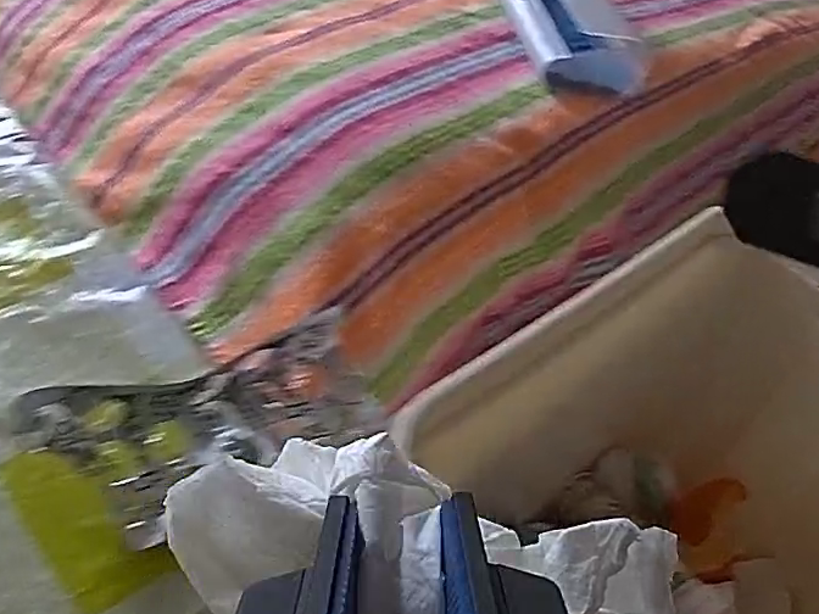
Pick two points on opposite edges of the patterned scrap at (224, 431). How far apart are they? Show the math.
Real size ≈ 8.5 cm
Endpoints: (78, 470), (368, 393)
Size in the image = √((368 - 78)² + (470 - 393)²) = 300 px
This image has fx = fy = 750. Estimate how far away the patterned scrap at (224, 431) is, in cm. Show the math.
Depth = focal length × real size / size in the image = 750 × 8.5 / 300 = 21.2 cm
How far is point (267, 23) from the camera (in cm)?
36.1
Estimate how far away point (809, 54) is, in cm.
51.0
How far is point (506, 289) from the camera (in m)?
0.299
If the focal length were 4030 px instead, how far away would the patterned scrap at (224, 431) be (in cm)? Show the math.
Depth = focal length × real size / size in the image = 4030 × 8.5 / 300 = 114.2 cm
